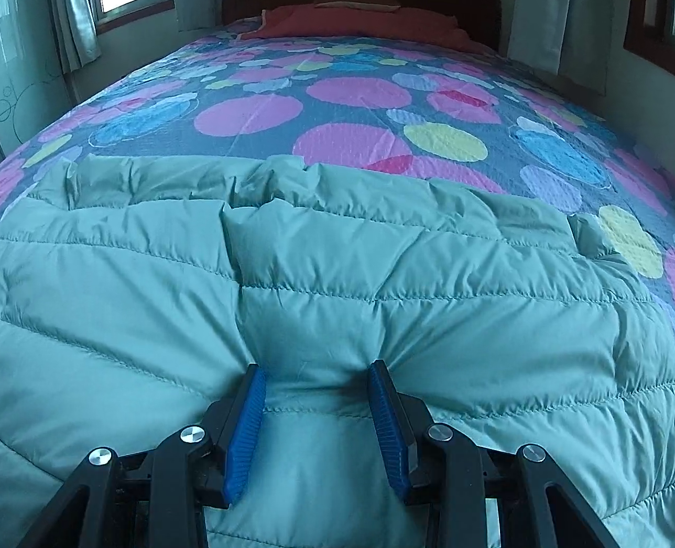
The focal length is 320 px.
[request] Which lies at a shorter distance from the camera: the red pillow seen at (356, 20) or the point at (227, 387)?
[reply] The point at (227, 387)
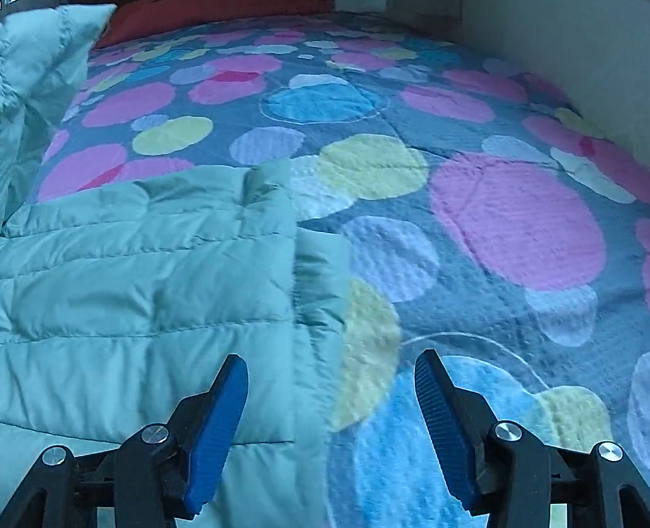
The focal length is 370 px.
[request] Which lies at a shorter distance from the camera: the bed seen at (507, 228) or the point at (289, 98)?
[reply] The bed seen at (507, 228)
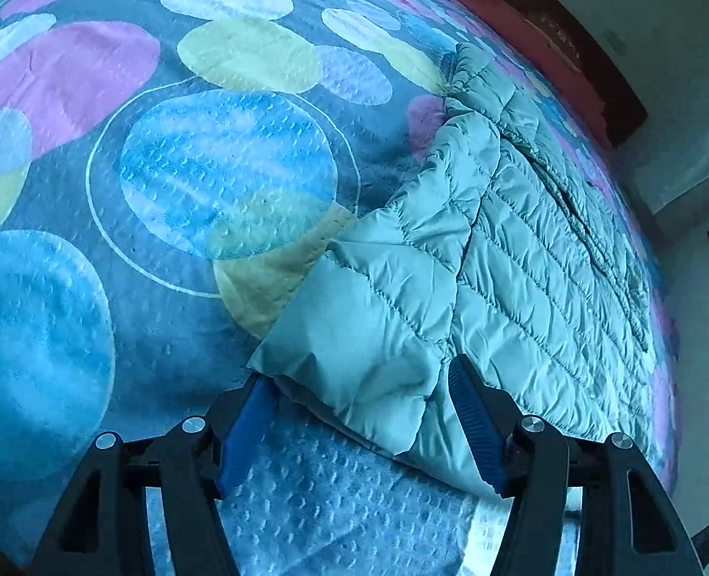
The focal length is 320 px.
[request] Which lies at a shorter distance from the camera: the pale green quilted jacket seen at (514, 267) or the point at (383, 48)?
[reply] The pale green quilted jacket seen at (514, 267)
